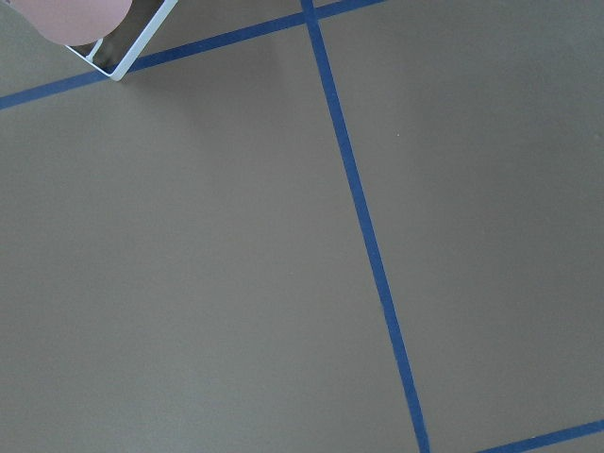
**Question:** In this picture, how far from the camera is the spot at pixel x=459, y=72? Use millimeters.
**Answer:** 364 millimeters.

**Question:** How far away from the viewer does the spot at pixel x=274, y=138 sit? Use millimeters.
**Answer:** 369 millimeters.

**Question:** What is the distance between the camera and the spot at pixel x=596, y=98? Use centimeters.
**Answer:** 36.3 centimeters.

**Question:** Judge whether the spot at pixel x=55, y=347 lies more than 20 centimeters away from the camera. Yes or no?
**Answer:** Yes.

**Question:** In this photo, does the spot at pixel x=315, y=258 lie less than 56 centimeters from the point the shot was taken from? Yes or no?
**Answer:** Yes.

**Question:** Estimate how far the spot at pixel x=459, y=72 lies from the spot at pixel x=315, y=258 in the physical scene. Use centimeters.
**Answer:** 19.5 centimeters.

